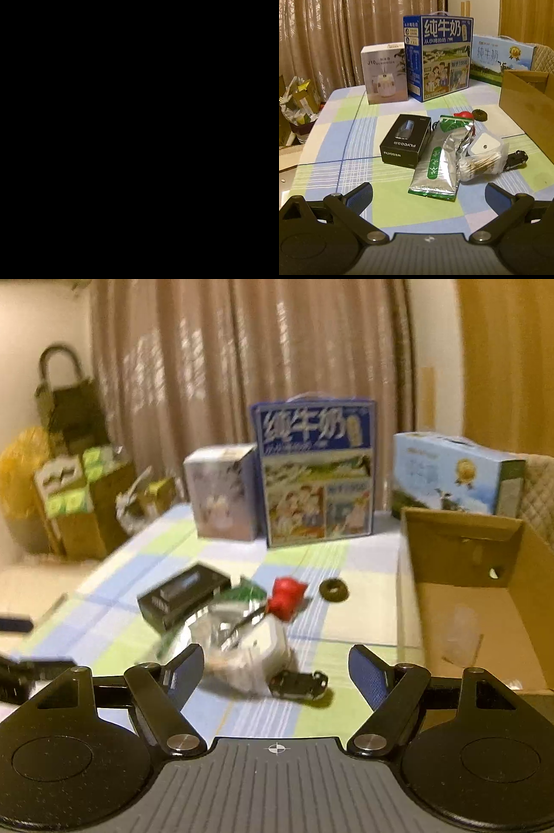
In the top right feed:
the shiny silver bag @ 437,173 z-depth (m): 0.304
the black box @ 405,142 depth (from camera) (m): 0.348
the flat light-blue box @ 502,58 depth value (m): 0.595
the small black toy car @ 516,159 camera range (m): 0.320
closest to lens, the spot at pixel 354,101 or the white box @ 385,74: white box @ 385,74
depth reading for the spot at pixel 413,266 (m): 0.045
